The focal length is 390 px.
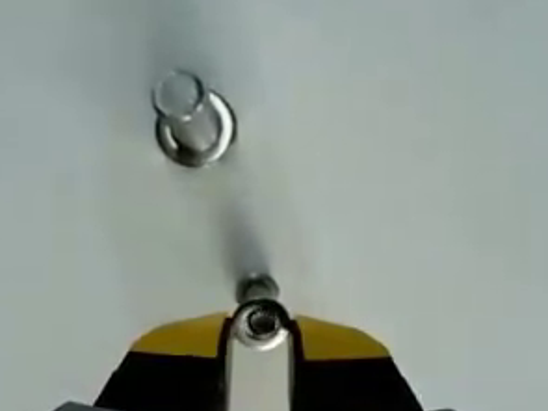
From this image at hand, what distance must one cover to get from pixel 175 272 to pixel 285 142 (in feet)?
0.27

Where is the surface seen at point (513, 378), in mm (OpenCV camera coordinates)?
(145, 110, 191)

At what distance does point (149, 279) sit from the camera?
18.0 centimetres

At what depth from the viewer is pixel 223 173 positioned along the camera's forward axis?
7.25 inches

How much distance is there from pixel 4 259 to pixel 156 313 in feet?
0.29

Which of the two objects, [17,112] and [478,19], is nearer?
[17,112]

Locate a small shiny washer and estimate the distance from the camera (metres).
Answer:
(262, 328), 0.127 metres

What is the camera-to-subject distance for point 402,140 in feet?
0.63

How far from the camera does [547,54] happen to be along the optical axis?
0.664 ft

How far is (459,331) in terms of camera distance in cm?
18.9

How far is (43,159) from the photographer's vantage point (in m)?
0.18

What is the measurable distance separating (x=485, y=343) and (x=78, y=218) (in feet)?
0.74

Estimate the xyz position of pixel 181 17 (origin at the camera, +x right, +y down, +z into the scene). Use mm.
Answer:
(-48, -98, 186)

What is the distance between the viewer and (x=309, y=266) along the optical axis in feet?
0.61

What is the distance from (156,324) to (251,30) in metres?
0.15

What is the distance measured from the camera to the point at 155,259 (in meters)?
0.18

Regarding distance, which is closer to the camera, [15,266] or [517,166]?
[15,266]
